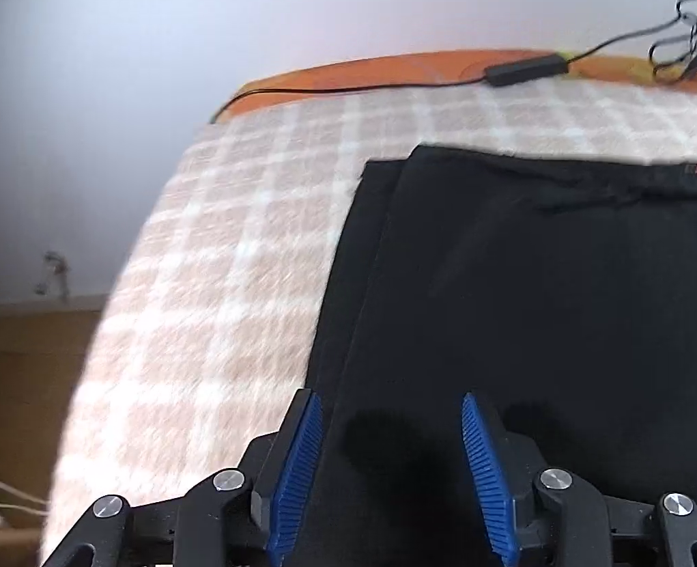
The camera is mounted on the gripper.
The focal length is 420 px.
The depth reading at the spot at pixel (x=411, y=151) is 23.2 cm.
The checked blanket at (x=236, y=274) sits 19.5 cm from the camera.
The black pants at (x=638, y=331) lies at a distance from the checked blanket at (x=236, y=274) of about 17.6 cm.
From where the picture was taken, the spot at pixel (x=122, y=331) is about 18.9 cm away.
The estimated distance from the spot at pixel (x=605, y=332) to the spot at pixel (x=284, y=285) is 13.3 cm.
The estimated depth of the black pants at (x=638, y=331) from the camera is 12.9 cm.
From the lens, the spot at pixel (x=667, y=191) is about 16.6 cm away.
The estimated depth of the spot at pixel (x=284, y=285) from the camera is 18.4 cm.
